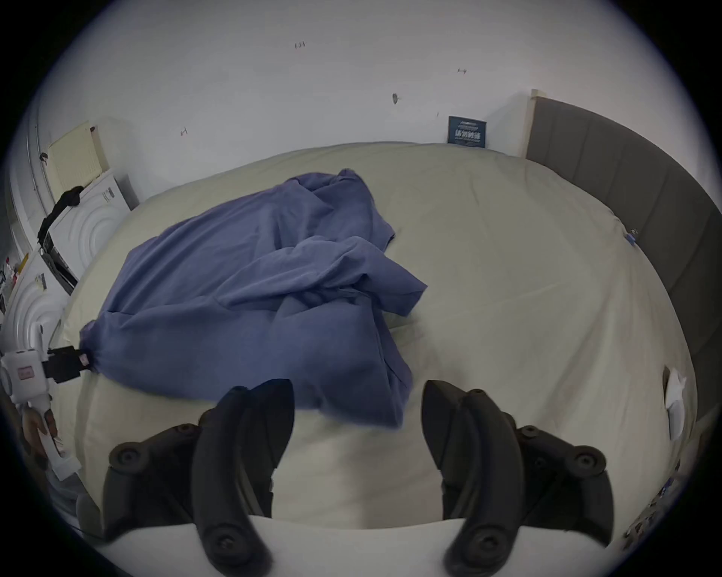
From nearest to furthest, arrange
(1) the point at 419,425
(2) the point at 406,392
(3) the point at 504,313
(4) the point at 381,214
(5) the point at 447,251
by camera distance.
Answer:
(1) the point at 419,425 → (2) the point at 406,392 → (3) the point at 504,313 → (5) the point at 447,251 → (4) the point at 381,214

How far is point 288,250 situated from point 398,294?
0.14 m

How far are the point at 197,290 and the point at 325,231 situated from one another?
0.18 m

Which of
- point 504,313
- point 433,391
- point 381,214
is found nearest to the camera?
point 433,391

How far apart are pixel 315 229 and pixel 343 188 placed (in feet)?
0.31

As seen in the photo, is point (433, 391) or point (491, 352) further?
point (491, 352)

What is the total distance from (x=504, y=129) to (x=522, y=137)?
104mm

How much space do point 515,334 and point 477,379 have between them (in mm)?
65

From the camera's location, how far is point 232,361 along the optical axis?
19.6cm

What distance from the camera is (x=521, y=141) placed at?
638 millimetres

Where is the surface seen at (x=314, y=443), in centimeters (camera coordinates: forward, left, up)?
(12.8, 3.4, -11.3)

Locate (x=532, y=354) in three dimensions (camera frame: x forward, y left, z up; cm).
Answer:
(15.3, -16.1, -6.1)

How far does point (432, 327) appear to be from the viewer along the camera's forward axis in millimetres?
183

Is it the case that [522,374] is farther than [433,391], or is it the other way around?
[522,374]

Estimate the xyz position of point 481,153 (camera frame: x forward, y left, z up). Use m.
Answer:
(0.571, -0.421, 0.474)

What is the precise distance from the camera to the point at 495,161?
1.651 feet

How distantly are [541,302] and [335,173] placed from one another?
1.533 ft

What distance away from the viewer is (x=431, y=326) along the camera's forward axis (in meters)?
0.18

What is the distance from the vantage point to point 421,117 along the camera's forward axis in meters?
0.65

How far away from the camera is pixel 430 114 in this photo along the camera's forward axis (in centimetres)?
64.0

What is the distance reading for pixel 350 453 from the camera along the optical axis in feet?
0.40

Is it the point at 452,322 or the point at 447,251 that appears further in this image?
the point at 447,251

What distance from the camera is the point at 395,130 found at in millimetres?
704
